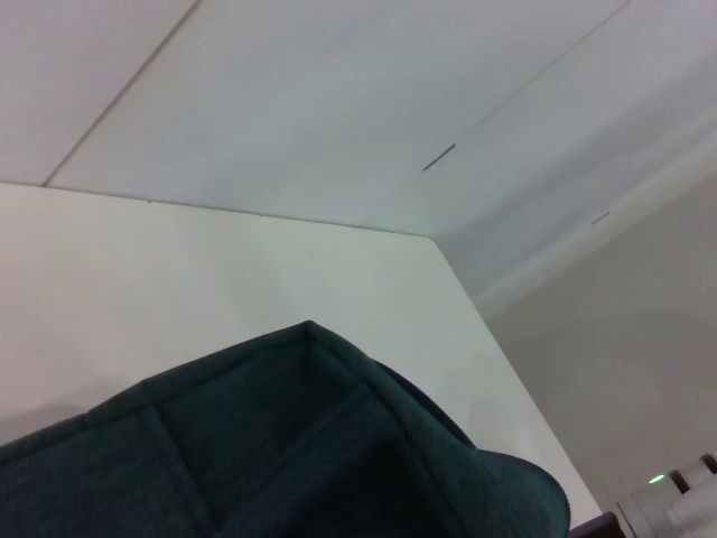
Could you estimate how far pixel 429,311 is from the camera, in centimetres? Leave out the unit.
80.5
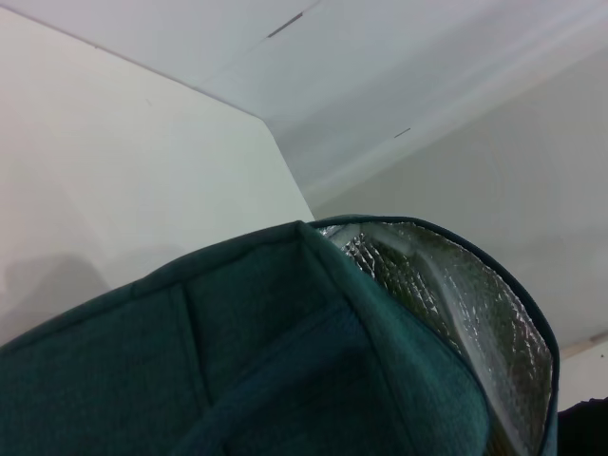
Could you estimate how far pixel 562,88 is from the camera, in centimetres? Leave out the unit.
143.0
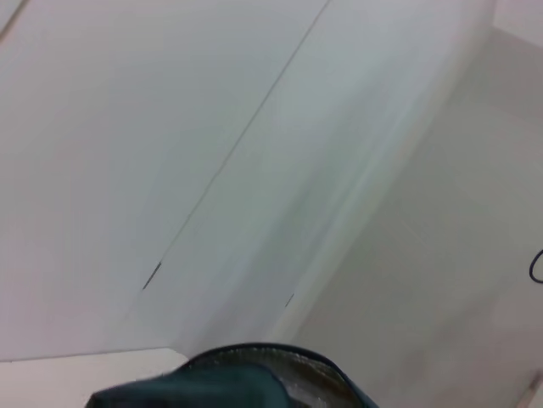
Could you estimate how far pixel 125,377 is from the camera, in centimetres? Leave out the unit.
69.4
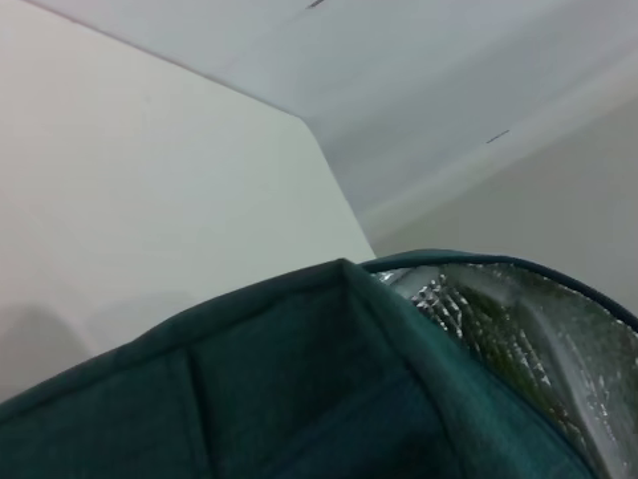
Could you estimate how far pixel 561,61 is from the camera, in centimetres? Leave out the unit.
105.2
